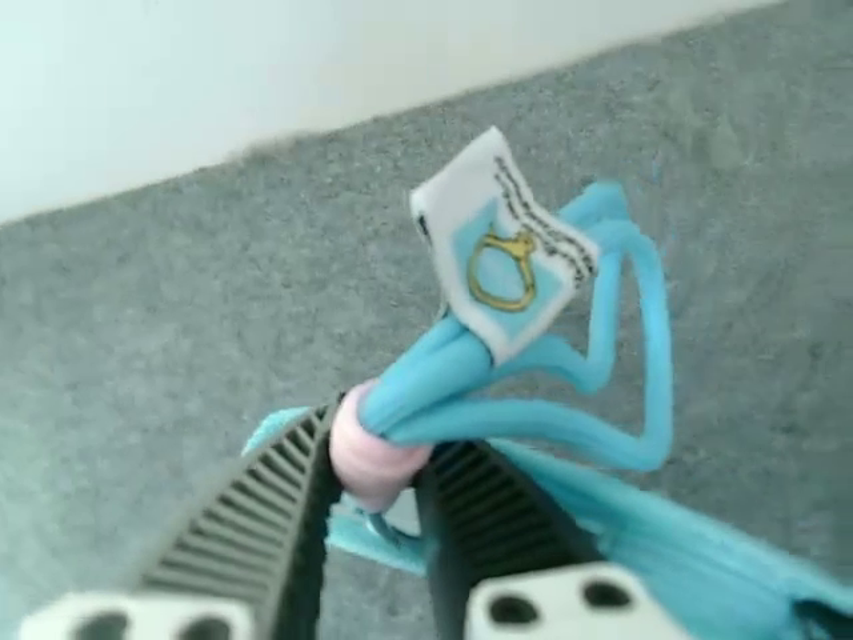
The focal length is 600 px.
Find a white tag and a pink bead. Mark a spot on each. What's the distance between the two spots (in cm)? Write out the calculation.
White tag: at (511, 263), depth ≈ 9.8 cm
Pink bead: at (375, 470), depth ≈ 10.4 cm
Gap across the image ≈ 4.2 cm
Depth gap = 10.4 − 9.8 = 0.6 cm
Distance = √(gap across the image² + depth gap²) = √(4.2² + 0.6²) = 4.2 cm
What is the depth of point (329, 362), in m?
0.33
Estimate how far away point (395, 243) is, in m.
0.35
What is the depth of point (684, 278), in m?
0.33
